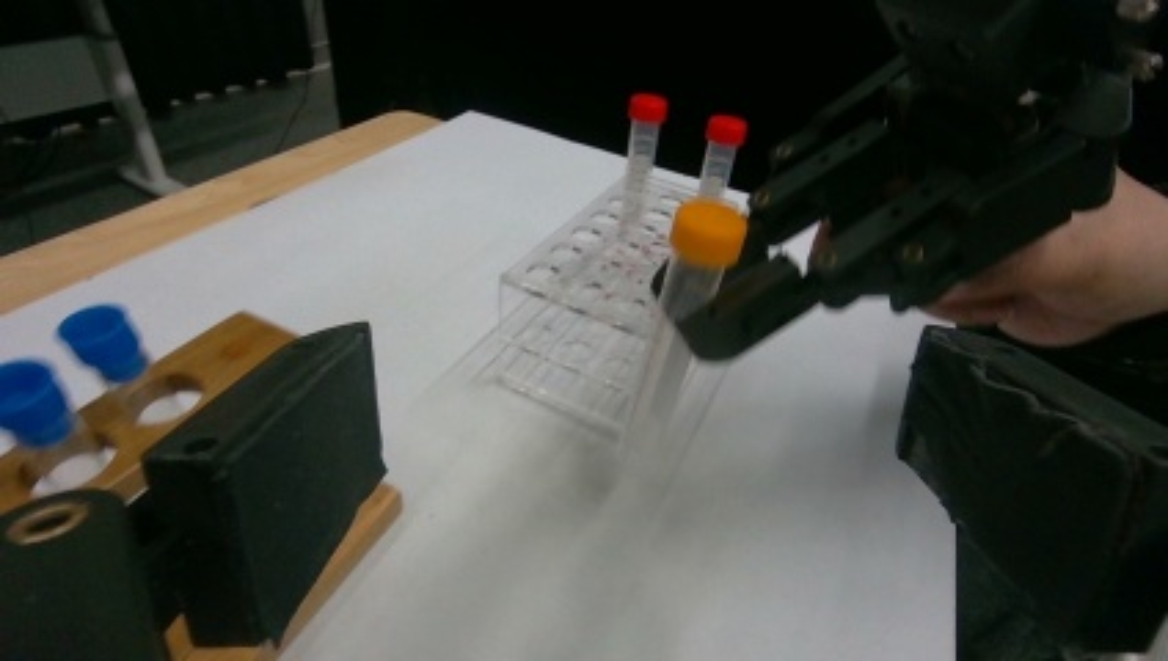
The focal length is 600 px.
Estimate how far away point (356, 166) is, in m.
0.525
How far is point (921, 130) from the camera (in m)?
0.186
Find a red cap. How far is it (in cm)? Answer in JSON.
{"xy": [728, 128], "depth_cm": 33.6}
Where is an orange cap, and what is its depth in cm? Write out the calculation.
Pixel: (706, 235)
Endpoints: (673, 232), (745, 232)
Span in pixels = 745 − 673 = 72 px
True span ≈ 2.1 cm
Depth = focal length × true span ÷ span in pixels = 600 × 2.1 ÷ 72 = 17.5 cm
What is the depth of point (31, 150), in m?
1.702
